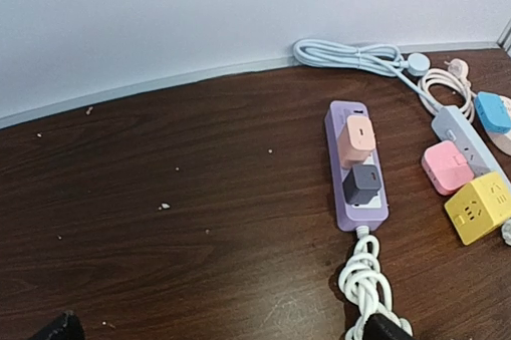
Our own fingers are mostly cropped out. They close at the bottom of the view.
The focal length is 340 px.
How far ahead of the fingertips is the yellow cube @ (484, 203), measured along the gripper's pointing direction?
187 mm.
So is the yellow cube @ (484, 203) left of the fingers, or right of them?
Right, no doubt.
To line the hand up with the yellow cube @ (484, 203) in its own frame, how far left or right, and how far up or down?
You'd move 288 mm right and 74 mm down.
